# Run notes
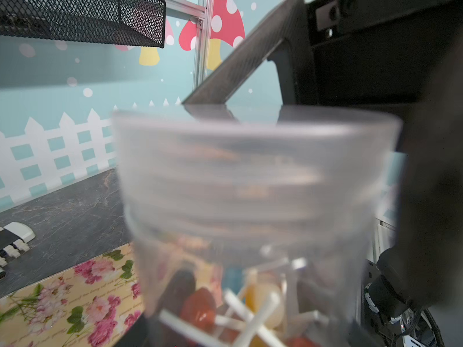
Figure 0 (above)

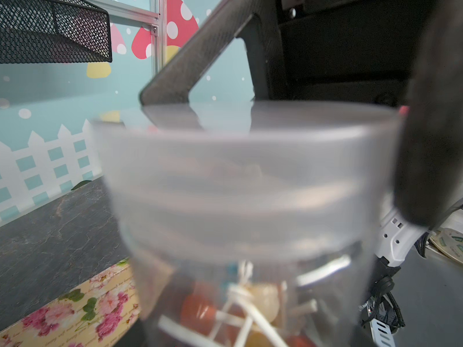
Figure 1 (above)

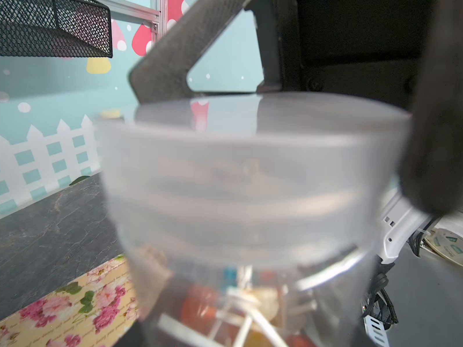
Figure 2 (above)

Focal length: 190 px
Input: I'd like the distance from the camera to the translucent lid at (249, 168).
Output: The depth is 0.051 m.
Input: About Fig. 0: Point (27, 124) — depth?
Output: 0.447 m from the camera.
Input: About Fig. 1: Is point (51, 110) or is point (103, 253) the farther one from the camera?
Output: The more distant is point (51, 110).
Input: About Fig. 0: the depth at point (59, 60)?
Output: Point (59, 60) sits about 0.445 m away.
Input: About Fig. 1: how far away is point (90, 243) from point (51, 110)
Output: Approximately 0.322 m.
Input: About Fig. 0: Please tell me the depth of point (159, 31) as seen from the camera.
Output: Close to 0.424 m.
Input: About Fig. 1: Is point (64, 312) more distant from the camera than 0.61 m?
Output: no
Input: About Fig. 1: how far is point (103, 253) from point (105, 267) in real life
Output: Close to 0.032 m.
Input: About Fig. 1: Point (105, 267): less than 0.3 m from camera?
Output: no
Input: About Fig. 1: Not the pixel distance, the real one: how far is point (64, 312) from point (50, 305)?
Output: That's roughly 0.027 m.
